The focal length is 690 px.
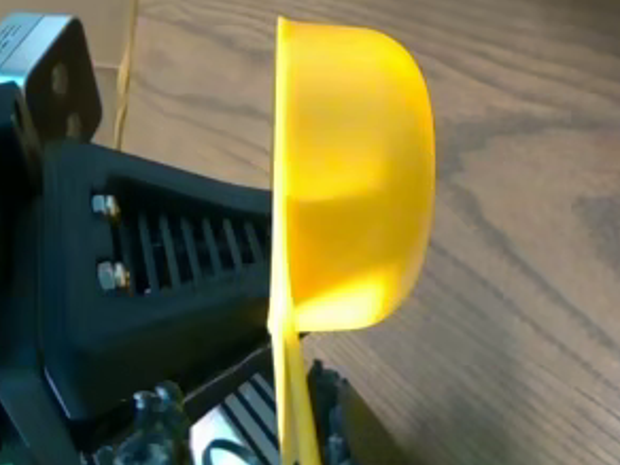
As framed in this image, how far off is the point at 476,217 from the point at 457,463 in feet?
0.372

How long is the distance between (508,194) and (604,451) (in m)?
0.103

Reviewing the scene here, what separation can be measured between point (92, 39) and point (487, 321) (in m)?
0.562

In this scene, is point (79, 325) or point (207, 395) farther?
point (207, 395)

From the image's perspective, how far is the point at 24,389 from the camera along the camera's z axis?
11.5 centimetres

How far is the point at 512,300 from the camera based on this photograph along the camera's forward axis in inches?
11.82

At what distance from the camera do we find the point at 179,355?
0.435ft

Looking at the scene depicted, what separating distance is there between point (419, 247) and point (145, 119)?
633mm

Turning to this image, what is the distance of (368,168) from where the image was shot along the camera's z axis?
11.8 centimetres

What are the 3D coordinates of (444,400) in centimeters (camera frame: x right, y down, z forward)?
(6.1, 7.8, 33.5)

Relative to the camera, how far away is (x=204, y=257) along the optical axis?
15.1cm

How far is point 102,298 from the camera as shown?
0.126 metres

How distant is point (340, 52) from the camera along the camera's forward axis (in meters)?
0.128

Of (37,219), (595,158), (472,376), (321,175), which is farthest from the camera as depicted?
(472,376)

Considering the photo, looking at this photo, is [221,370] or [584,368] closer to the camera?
[221,370]

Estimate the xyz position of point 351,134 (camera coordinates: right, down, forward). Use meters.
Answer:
(0.007, -0.017, 0.119)

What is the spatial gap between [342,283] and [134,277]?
4.6cm

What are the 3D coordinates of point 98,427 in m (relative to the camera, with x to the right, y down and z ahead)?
(-0.042, 0.038, 0.133)

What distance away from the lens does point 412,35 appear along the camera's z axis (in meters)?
0.348

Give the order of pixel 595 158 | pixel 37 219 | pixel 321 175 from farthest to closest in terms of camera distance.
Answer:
1. pixel 595 158
2. pixel 37 219
3. pixel 321 175

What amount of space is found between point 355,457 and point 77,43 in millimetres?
155

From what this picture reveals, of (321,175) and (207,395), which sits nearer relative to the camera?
(321,175)

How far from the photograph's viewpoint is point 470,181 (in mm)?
318
